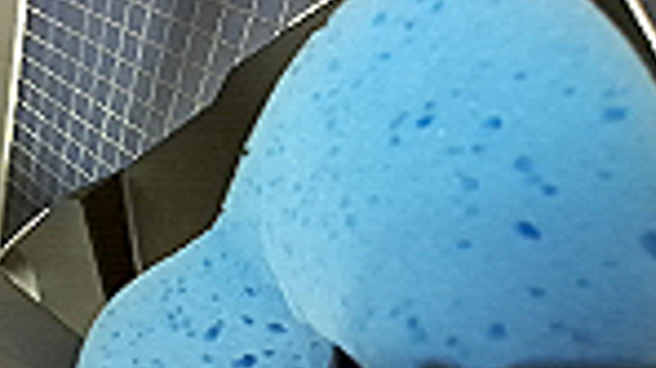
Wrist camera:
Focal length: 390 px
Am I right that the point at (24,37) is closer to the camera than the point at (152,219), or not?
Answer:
nope
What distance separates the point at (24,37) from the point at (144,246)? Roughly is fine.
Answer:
around 30 inches
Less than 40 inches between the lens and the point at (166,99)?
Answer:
yep
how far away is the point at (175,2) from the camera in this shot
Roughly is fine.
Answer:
around 24 inches
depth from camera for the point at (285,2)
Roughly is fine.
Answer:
around 21 inches
